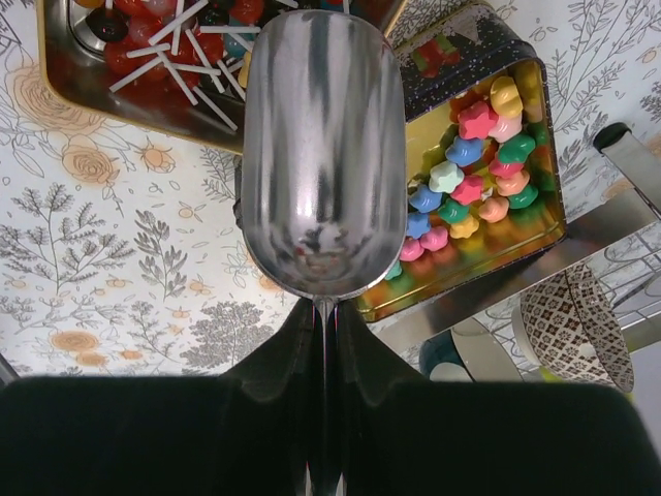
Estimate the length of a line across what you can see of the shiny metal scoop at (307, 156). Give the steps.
Real size ≈ 5.7 cm
Endpoints: (244, 156), (404, 156)
Apparent size = 404 − 244 = 160 px
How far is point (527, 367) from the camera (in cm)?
53.3
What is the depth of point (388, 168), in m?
0.140
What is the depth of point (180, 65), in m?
0.182
